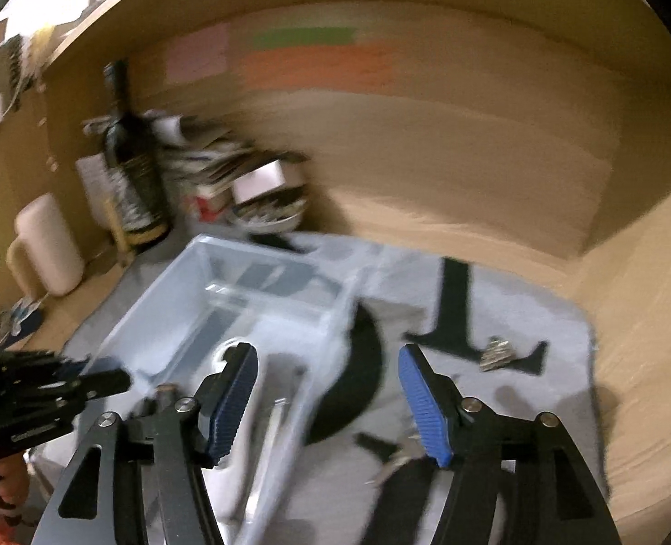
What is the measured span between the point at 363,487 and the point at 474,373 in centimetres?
14.7

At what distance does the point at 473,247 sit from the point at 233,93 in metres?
0.42

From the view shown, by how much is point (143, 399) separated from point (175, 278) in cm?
11.4

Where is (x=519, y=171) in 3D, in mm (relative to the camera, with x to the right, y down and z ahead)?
(233, -128, 284)

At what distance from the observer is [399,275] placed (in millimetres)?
330

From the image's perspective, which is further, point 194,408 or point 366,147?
point 366,147

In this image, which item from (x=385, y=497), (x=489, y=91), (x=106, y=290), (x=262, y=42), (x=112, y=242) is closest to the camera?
(x=385, y=497)

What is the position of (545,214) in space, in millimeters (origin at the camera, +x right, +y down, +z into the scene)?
(284, -80, 298)

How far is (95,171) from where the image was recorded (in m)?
0.31

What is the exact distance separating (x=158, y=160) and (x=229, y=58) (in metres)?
0.19

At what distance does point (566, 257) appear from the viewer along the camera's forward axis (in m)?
0.31

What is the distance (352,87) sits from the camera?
0.977 feet

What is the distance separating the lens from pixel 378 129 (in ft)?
1.06

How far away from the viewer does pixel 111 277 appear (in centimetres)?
32.7

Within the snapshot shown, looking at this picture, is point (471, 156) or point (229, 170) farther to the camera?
point (229, 170)

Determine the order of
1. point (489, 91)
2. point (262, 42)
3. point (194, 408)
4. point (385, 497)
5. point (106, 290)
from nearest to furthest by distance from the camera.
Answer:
point (194, 408)
point (385, 497)
point (489, 91)
point (262, 42)
point (106, 290)

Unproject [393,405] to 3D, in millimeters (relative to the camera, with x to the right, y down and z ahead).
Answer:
(49, 110, 212)

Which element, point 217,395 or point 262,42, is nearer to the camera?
point 217,395

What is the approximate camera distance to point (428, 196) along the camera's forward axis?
1.164 ft

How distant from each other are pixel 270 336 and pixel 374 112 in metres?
0.29

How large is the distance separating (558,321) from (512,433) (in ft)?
0.95

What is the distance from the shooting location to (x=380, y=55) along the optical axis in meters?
0.26

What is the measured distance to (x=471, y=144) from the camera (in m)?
0.29
